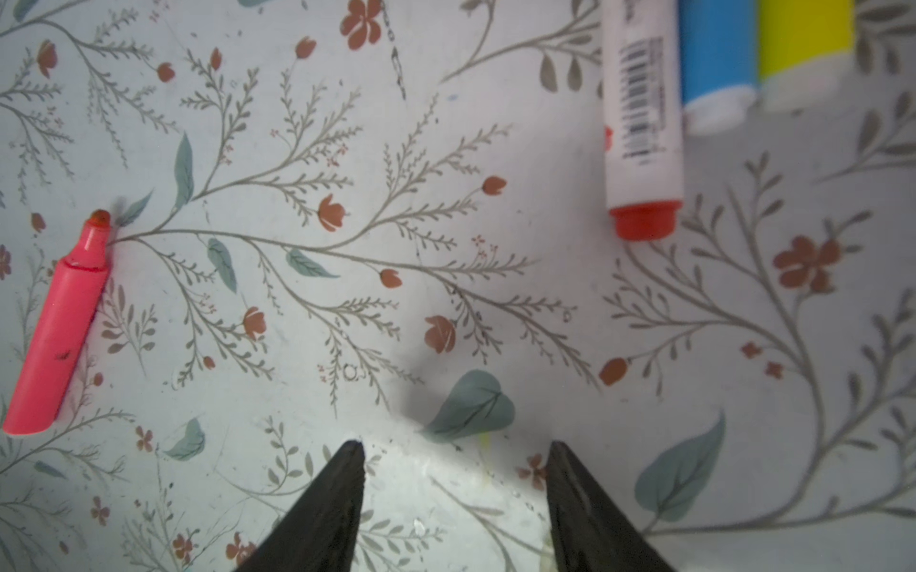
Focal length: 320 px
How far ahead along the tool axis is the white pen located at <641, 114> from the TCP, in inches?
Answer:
0.7in
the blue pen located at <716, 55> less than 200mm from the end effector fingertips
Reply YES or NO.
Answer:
YES
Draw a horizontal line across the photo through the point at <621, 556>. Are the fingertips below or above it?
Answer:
above
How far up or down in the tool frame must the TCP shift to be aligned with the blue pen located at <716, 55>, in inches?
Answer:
3.8in up
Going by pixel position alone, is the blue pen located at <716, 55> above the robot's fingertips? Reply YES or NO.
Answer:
YES
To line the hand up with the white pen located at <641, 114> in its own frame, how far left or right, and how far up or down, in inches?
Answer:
1.7in to the right; 3.4in up
